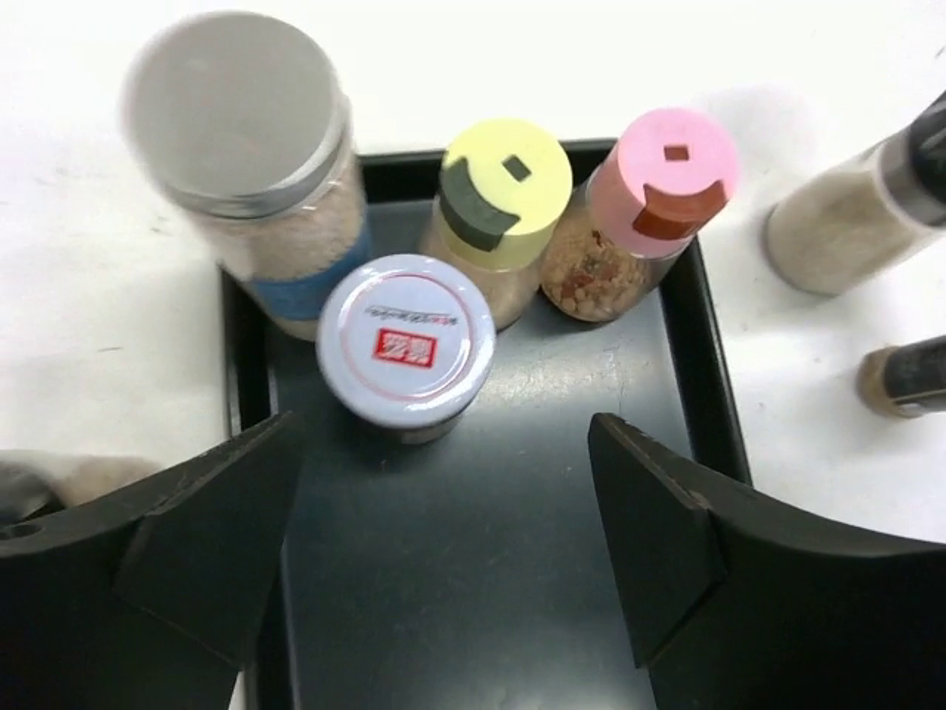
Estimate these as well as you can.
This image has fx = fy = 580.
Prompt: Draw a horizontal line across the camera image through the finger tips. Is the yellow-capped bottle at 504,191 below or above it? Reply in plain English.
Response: The yellow-capped bottle at 504,191 appears above the finger tips in the camera image.

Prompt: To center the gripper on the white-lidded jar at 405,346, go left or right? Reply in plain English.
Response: With respect to the fingers, the white-lidded jar at 405,346 is located on the left.

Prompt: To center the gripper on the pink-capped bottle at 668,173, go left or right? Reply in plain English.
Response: With respect to the fingers, the pink-capped bottle at 668,173 is located on the right.

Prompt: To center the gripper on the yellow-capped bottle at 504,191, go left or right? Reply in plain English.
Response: With respect to the fingers, the yellow-capped bottle at 504,191 is located on the right.

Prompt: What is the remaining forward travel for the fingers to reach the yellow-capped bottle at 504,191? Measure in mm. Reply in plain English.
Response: In the pointing direction, the distance still to close between the jaws and the yellow-capped bottle at 504,191 is 92 millimeters.

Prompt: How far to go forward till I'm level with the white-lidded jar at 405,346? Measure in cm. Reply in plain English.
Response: Looking down the gripper's axis, the fingertips are behind the white-lidded jar at 405,346 by 5 centimeters.

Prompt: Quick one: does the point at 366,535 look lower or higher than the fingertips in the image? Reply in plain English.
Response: The point at 366,535 is lower in the image.

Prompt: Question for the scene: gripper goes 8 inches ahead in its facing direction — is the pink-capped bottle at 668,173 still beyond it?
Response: no

